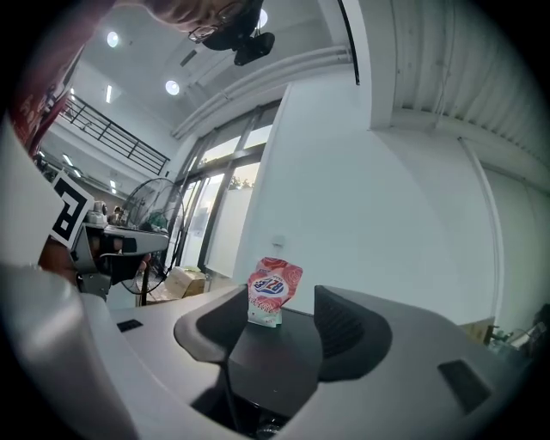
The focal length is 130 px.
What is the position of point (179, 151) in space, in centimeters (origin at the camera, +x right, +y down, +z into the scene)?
(-342.2, -248.5, 358.2)

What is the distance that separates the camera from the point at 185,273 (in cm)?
128.9

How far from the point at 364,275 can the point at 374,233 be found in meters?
0.293

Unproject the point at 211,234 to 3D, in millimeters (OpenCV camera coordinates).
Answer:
(-1055, 187, 1974)

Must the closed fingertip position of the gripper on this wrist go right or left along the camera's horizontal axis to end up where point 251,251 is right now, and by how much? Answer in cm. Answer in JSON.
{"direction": "left", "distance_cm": 22.5}

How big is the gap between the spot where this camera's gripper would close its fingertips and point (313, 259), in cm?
87.0

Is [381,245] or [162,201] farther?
[162,201]

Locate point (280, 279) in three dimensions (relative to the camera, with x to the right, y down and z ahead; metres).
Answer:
(0.014, 0.229, 0.498)

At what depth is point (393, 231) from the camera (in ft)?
2.360

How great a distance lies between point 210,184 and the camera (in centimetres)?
249.6

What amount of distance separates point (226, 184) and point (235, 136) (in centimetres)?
149.3

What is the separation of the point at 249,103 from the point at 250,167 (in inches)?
92.46

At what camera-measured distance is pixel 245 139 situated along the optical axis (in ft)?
8.029

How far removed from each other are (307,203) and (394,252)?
740mm

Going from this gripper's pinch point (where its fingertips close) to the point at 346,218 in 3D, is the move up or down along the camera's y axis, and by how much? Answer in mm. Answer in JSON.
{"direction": "up", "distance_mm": 82}

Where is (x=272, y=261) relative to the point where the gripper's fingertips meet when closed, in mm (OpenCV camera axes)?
(-10, 110, 423)

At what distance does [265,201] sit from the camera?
1.250 m

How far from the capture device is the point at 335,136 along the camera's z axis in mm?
1139

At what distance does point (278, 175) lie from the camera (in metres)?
1.288

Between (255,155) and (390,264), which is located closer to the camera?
(390,264)

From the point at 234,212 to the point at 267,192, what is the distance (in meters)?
0.840

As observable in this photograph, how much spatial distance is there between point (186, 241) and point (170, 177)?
2693 millimetres

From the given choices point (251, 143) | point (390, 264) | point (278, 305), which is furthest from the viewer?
point (251, 143)

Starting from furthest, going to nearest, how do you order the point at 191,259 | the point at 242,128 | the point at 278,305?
the point at 242,128, the point at 191,259, the point at 278,305

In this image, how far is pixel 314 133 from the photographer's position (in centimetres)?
126.7

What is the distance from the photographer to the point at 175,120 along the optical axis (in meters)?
3.367

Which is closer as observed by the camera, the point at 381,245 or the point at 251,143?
the point at 381,245
